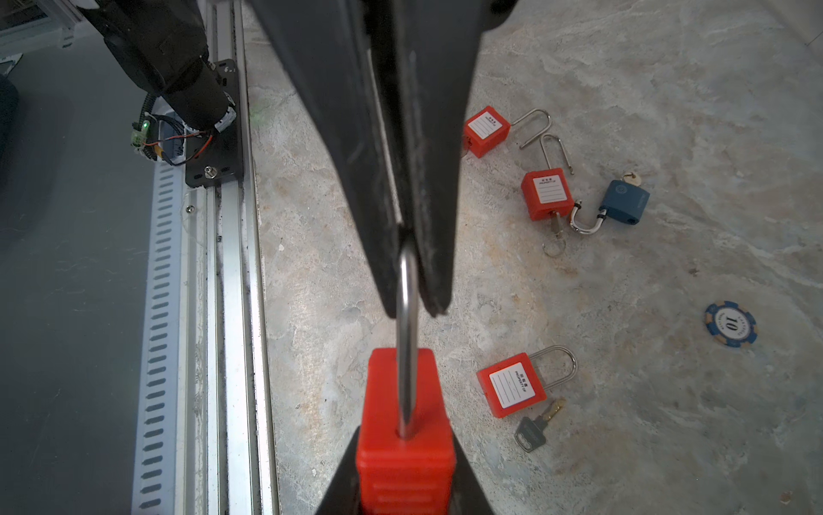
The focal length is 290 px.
Prompt: If a cover slid in from the right edge of the image, would the red padlock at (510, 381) be hidden before or after the blue poker chip at (730, 320)?
Response: After

Prompt: Say someone nudges the blue poker chip at (730, 320) straight away from the middle of the picture. Would it slide right or left?
Response: Right

Prompt: Which direction, right or left, would the red padlock travel in this view if relocated to the gripper's other side?
Response: Left

